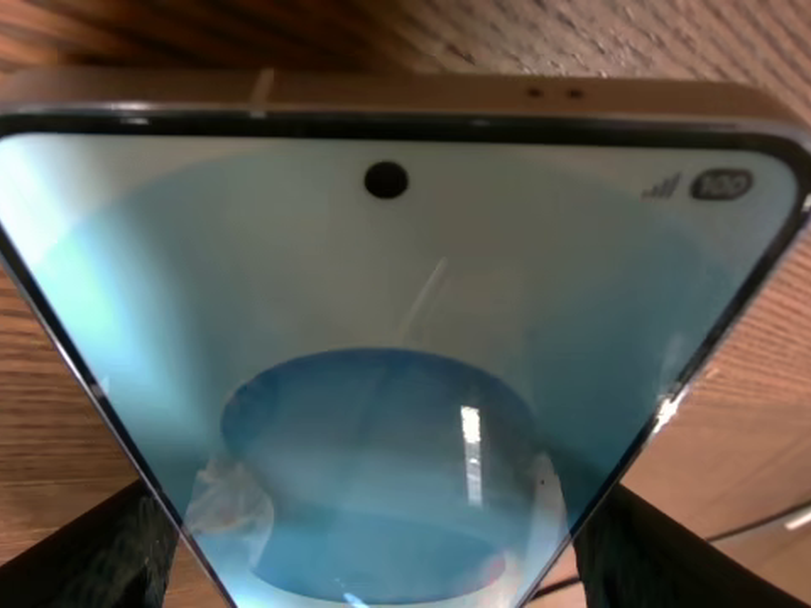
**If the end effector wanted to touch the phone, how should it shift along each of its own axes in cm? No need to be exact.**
Move 0 centimetres to the right, 5 centimetres up and 2 centimetres back.

